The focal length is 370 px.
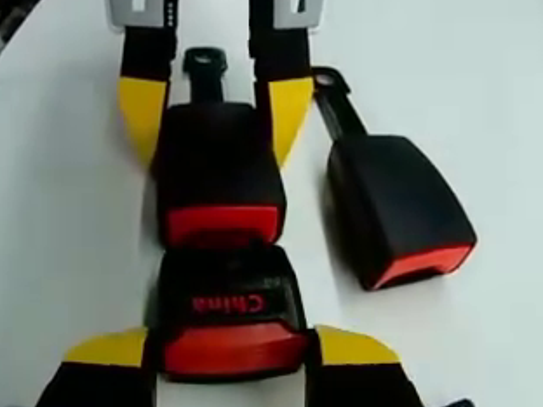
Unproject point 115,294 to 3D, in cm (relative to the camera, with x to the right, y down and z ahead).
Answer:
(-6.4, 4.0, 14.4)

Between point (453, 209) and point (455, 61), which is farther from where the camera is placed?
point (455, 61)

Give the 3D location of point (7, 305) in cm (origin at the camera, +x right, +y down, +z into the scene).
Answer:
(-11.2, 5.0, 12.8)

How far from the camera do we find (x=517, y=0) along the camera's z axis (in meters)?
0.58

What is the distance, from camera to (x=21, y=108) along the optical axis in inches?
7.76

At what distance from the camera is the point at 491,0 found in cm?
51.0

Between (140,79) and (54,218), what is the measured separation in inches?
3.16

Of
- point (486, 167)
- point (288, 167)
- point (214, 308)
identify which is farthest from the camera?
point (486, 167)

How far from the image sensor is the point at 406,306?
0.16 m

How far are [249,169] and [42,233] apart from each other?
0.340 ft

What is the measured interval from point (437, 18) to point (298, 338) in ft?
1.39

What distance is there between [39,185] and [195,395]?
0.431 ft

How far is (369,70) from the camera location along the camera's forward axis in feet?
0.90

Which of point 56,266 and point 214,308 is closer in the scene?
point 214,308

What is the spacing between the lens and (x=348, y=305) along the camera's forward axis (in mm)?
160

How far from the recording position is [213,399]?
0.417ft

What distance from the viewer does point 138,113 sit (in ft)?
0.51

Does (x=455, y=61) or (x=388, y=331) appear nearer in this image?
(x=388, y=331)

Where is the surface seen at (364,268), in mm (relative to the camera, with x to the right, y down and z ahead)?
(40, 29, 155)

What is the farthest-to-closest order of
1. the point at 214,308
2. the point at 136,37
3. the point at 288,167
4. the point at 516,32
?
1. the point at 516,32
2. the point at 288,167
3. the point at 136,37
4. the point at 214,308

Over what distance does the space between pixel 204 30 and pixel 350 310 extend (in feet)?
0.79

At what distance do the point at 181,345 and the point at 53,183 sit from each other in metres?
0.12

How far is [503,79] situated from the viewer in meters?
0.32
